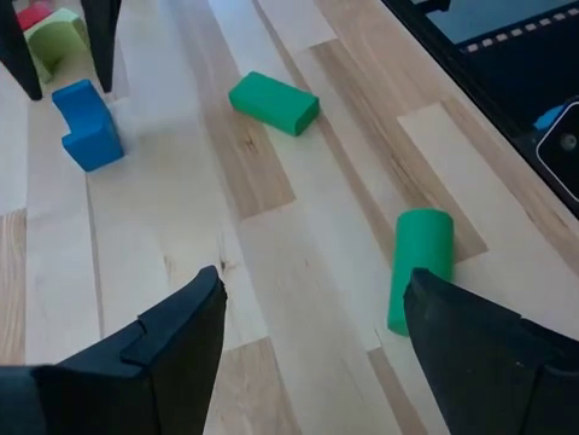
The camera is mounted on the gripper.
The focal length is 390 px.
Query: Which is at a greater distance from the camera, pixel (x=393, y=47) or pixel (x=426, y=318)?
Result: Pixel (x=393, y=47)
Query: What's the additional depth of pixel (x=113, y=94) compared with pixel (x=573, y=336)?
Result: About 13 centimetres
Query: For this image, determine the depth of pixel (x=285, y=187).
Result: About 25 centimetres
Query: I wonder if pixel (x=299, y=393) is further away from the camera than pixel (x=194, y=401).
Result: Yes
